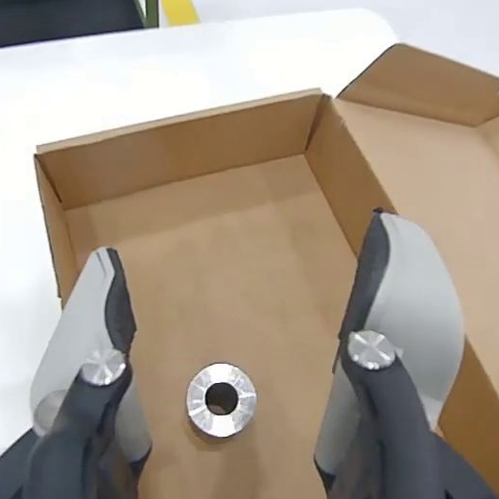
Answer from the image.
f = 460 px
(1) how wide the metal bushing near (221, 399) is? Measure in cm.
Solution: 4.3cm
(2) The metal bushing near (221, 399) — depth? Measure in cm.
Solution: Roughly 29.1cm.
